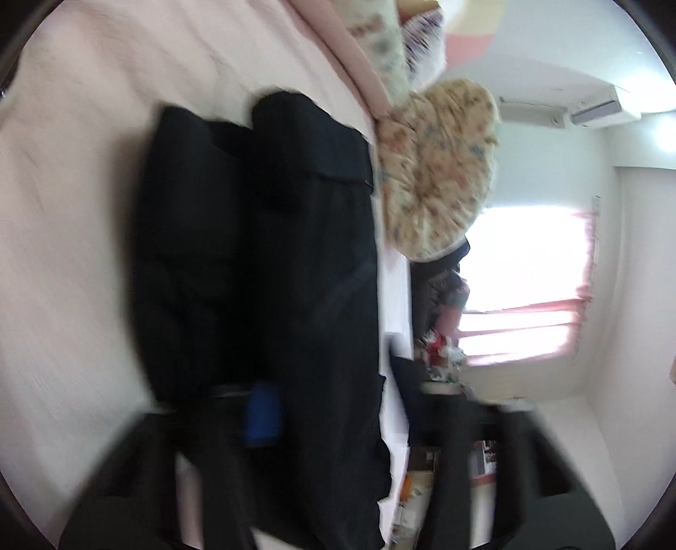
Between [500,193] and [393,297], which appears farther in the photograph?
[500,193]

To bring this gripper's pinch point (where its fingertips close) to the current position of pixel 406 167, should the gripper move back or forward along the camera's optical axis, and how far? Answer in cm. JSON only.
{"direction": "forward", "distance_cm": 44.3}

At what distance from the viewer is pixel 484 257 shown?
2.167m

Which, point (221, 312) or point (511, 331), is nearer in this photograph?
point (221, 312)

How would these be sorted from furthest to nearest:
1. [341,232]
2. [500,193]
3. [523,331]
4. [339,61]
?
[523,331] > [500,193] > [339,61] > [341,232]

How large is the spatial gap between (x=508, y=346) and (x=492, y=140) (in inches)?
104.77

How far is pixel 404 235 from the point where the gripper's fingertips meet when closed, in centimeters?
51.6

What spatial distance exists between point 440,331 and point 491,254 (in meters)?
0.966

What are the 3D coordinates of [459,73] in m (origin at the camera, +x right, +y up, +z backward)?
(0.808, 1.341, -1.180)

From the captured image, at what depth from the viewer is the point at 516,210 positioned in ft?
6.460

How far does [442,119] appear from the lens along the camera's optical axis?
0.541 m

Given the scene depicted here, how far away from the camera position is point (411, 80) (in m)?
0.668

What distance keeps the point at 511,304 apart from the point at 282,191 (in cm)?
273.0

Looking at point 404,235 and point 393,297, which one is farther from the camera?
point 393,297

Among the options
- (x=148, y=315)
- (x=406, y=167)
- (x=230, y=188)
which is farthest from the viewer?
(x=406, y=167)

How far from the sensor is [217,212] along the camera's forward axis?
7.6cm

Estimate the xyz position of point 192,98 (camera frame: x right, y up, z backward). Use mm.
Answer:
(-58, 71, -74)

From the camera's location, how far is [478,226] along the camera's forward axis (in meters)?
2.122

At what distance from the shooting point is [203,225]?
7.0 cm

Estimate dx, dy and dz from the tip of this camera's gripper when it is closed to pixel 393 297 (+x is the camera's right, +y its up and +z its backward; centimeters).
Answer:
(15.9, -2.3, -59.3)

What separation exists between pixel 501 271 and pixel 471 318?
1.891 ft

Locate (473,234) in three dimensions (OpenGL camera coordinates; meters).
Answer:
(1.261, 0.398, -2.152)

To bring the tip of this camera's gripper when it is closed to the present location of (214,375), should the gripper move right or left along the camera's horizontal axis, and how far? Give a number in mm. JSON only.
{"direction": "left", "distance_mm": 44}

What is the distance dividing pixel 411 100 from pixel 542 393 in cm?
364.0

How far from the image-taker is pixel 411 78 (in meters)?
0.657

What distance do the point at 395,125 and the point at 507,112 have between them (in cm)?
221.1

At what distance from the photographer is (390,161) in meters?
0.572
